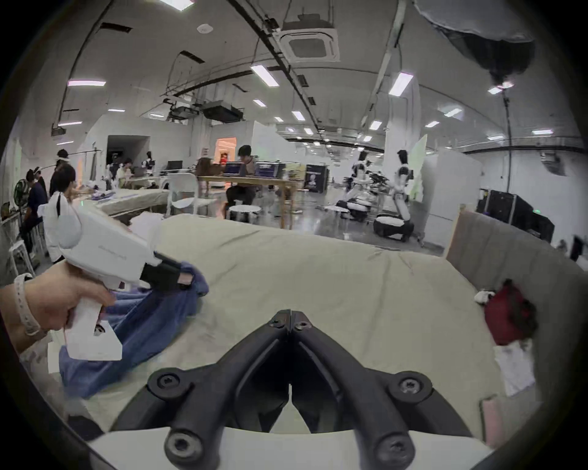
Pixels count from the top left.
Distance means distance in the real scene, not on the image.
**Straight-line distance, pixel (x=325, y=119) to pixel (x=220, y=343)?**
The distance is about 9.04 m.

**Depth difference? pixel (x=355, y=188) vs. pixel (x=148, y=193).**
Roughly 1.98 m.

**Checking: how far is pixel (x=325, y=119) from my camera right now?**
The depth is 7.06 m.

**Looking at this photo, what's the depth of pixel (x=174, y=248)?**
Estimated at 0.68 m.

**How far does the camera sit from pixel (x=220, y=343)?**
About 0.31 m.

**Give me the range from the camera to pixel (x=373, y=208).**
Depth: 4.11 m.

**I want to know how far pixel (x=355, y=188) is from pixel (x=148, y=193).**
Looks like 3.69 m.

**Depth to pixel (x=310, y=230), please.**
That's 2.80 m.

